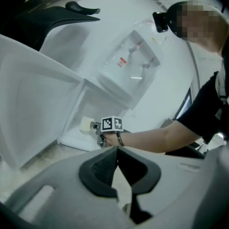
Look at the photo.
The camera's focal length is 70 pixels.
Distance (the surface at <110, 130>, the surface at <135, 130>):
89.4 cm
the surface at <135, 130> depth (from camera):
108.4 cm
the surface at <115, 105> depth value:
35.1 cm
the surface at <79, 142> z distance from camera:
39.4 cm
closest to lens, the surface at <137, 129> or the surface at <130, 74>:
the surface at <130, 74>
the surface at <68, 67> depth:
50.8 cm
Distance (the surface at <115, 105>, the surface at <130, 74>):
17.8 cm
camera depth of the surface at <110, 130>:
29.2 cm
